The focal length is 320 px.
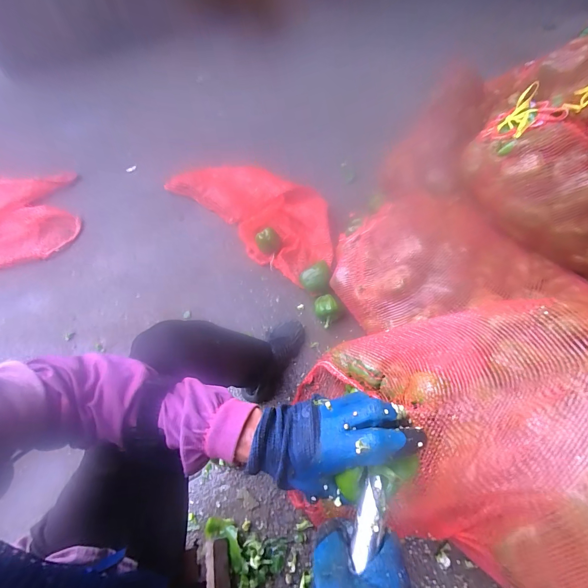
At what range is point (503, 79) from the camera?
3.788 feet

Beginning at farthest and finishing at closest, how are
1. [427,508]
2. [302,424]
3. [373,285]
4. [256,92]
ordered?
[256,92] > [373,285] > [427,508] > [302,424]

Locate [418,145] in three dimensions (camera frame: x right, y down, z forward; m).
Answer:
(0.440, -0.526, 1.123)

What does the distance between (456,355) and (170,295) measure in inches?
32.73

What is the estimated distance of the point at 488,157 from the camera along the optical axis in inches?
27.61

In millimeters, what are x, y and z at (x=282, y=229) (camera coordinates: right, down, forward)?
(-43, -232, 1142)

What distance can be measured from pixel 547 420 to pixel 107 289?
1139mm

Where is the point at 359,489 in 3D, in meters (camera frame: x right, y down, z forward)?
(0.058, 0.172, 0.280)

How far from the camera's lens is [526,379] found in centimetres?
44.7

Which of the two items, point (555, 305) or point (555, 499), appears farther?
point (555, 305)

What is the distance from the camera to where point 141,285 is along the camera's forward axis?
1044mm

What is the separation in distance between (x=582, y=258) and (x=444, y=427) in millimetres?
458

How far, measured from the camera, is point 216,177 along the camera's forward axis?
1294 mm

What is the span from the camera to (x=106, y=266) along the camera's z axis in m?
1.11

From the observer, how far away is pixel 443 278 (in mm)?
682

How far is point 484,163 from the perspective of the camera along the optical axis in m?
0.71

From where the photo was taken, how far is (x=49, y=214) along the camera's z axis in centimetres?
123.2

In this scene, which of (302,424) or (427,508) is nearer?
(302,424)

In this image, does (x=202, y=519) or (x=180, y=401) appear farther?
(x=202, y=519)

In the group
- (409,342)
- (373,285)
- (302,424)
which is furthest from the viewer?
(373,285)

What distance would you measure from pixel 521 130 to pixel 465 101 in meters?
0.40

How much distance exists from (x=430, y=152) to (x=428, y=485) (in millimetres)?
1067

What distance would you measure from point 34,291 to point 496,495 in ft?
4.30
